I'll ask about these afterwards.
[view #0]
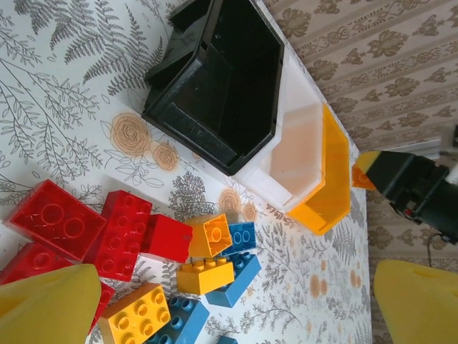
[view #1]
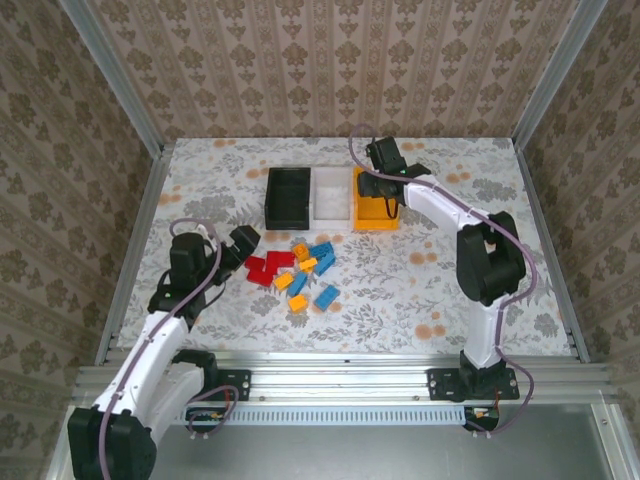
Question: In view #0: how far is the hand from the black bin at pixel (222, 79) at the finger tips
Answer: 31.4 cm.

